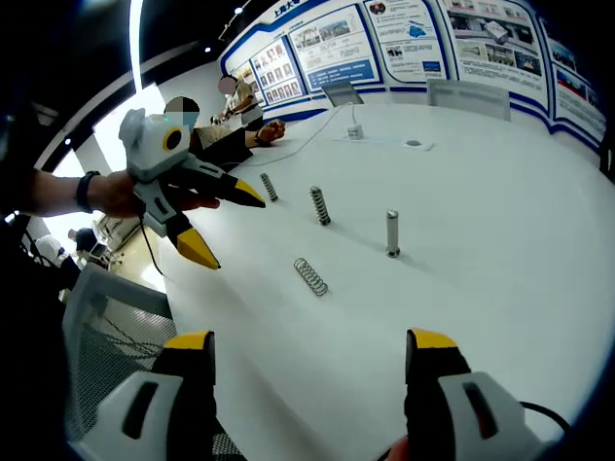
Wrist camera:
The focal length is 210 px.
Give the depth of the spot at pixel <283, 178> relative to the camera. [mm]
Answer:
455 mm.
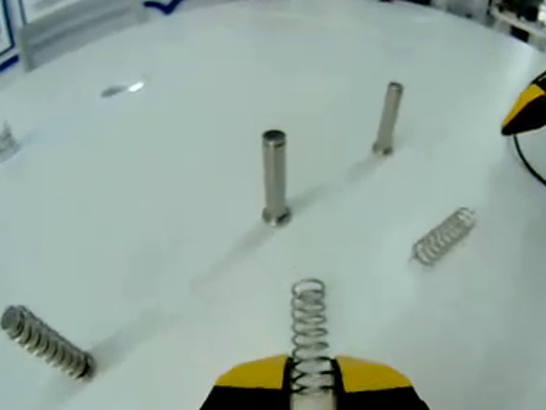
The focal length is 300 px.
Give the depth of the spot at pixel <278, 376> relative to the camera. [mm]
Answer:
86 mm.
